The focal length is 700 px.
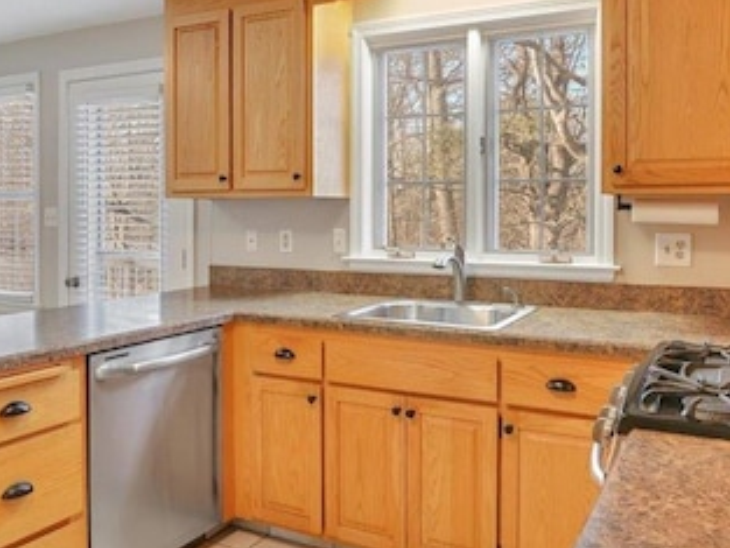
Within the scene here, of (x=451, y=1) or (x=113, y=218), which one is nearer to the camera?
(x=451, y=1)

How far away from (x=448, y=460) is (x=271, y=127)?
1.52m

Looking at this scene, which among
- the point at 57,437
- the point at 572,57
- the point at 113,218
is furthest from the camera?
the point at 113,218

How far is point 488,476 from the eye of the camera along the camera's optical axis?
87.7 inches

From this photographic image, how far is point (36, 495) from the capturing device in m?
2.04

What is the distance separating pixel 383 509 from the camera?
2.43 m

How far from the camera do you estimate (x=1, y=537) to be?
196cm

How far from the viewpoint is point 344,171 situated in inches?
121

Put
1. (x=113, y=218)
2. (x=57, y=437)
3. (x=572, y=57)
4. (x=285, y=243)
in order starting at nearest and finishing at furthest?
(x=57, y=437) → (x=572, y=57) → (x=285, y=243) → (x=113, y=218)

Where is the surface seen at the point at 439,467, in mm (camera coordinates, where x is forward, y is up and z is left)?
(2310, -624, -247)

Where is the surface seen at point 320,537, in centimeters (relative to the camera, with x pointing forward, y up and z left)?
(258, -94, 15)

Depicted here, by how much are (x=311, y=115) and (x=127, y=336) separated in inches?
45.2

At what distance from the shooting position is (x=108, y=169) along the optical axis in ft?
13.1

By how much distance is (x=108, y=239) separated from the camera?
13.2 ft

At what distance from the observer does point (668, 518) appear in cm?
83

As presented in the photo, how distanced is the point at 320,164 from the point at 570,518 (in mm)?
1643

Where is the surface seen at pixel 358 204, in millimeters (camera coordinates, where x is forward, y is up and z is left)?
(3114, 319, 26)

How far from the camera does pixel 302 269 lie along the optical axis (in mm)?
3272

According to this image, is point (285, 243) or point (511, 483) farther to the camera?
point (285, 243)

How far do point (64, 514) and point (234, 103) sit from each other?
1701 millimetres

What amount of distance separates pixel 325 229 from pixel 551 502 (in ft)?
5.17

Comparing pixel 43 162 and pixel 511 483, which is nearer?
pixel 511 483

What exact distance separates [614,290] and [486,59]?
1.09 metres
